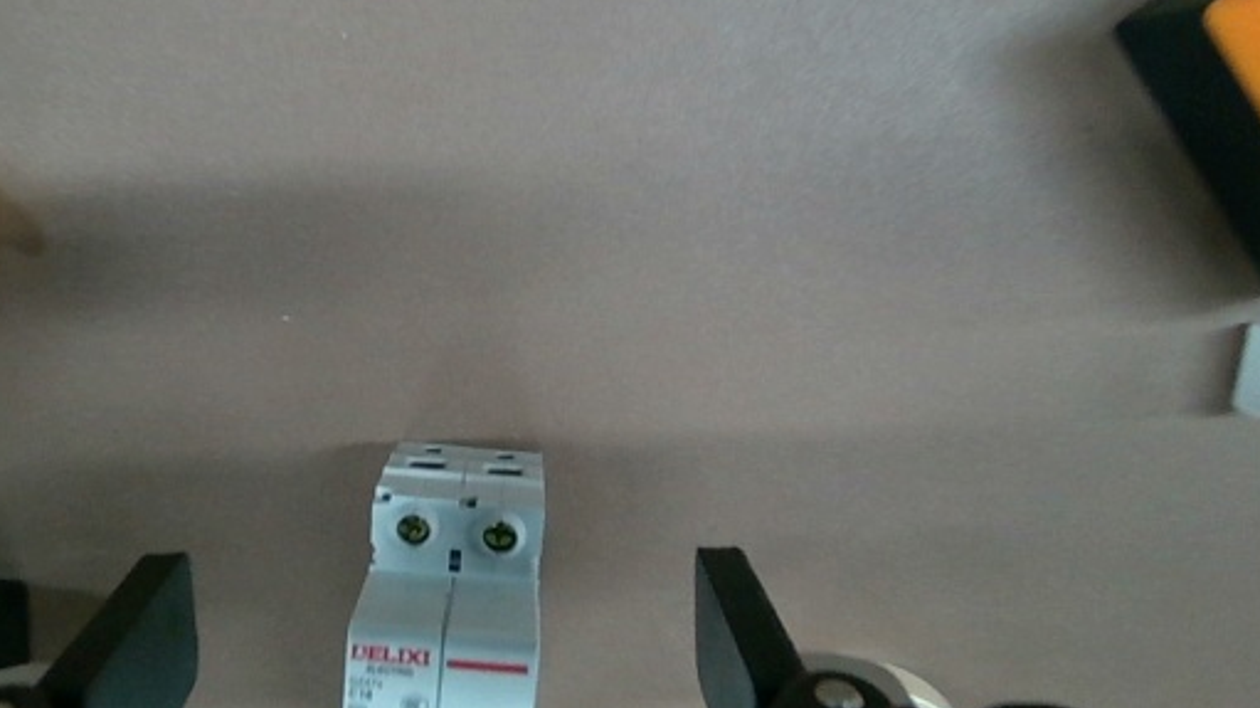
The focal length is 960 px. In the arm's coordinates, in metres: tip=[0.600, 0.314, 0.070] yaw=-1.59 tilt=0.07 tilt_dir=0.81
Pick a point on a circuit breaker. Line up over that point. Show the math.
Circuit breaker: at (454, 632)
Going straight down, the gripper lands at: (464, 493)
Gap right in the picture ~ 0.000 m
Gap up in the picture ~ -0.020 m
Picture right, in the arm's axes = (cos(yaw), sin(yaw)) = (cos(-1.59), sin(-1.59)) = (-0.019, -1.000)
Picture up, in the arm's axes = (-sin(yaw), cos(yaw)) = (1.000, -0.019)
Move = gap right * picture right + gap up * picture up = 0.000 * (-0.019, -1.000) + (-0.020) * (1.000, -0.019) = (-0.020, 0.000) m
Goal = tip + move = (0.600, 0.314) + (-0.020, 0.000) = (0.580, 0.314) m
Distance to move = sqrt((-0.020)**2 + 0.000**2) = 0.02000 m
Lined up before the move (within 0.02 m)? 0.02000 >= 0.02, so no
